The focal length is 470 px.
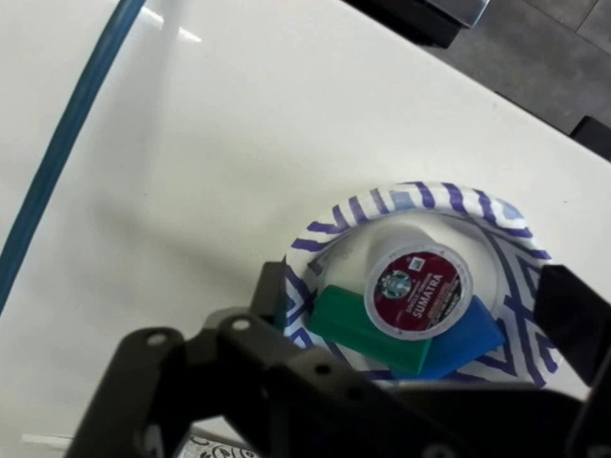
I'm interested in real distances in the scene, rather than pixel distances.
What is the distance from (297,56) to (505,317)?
17.8 centimetres

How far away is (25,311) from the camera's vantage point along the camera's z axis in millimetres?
290

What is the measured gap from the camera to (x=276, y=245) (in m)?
0.260

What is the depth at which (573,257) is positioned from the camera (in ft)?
0.815

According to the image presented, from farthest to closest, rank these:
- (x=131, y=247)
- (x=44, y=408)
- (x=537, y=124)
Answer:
1. (x=44, y=408)
2. (x=131, y=247)
3. (x=537, y=124)

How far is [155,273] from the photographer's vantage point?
0.273m

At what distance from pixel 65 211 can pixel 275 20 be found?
0.506 feet

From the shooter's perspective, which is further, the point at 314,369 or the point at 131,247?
the point at 131,247

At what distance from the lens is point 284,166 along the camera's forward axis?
0.796ft

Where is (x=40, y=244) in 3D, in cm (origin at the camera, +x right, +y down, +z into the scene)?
(-15.1, 0.9, 27.2)

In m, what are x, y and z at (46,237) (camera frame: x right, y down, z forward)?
(-0.146, 0.005, 0.270)

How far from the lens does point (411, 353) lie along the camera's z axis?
23.6 centimetres

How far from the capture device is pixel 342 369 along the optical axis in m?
0.091

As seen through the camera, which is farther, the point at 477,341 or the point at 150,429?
the point at 477,341

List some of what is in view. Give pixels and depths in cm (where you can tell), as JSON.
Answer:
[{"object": "paper cup", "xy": [216, 448]}, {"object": "bowl", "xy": [442, 196], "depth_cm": 20.2}]

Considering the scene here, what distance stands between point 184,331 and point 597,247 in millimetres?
240

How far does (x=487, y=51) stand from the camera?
0.983 meters

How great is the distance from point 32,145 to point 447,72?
215 millimetres
